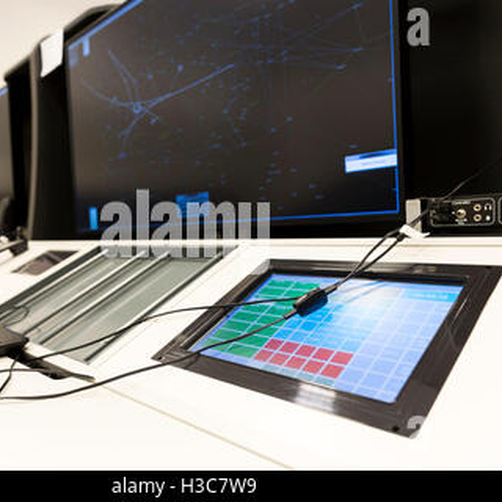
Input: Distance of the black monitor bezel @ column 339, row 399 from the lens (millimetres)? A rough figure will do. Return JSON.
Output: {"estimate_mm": 465}
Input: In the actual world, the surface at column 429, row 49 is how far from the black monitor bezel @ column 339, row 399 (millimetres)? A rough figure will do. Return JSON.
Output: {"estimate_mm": 550}
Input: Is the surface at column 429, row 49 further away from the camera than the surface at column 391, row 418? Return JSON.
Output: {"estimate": true}
